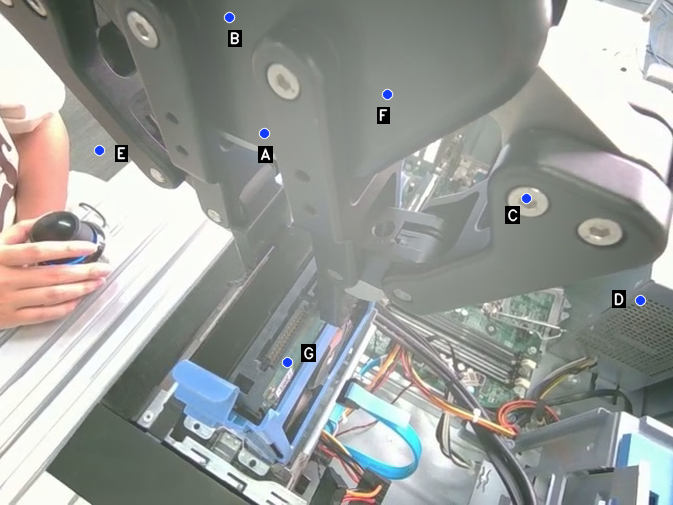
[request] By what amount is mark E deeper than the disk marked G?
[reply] 1507 mm.
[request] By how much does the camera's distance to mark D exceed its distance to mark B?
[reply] 242 mm.
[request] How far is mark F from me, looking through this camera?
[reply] 66 mm.
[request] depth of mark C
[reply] 68 mm.
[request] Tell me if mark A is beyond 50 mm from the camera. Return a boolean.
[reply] True
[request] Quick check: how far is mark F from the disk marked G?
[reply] 95 mm.
